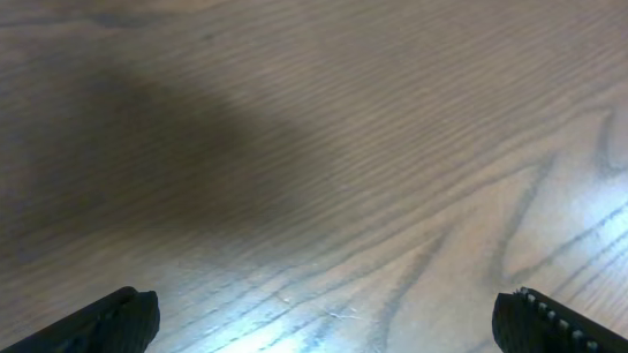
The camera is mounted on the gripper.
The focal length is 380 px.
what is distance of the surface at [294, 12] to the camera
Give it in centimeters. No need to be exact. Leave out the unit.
23
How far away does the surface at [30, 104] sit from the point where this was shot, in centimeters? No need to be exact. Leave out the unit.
18
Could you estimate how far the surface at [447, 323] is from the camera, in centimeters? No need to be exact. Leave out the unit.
22
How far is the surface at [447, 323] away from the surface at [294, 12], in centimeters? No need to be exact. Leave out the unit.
21
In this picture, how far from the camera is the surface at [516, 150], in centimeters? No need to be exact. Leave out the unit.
26
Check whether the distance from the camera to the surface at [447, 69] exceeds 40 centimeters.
no
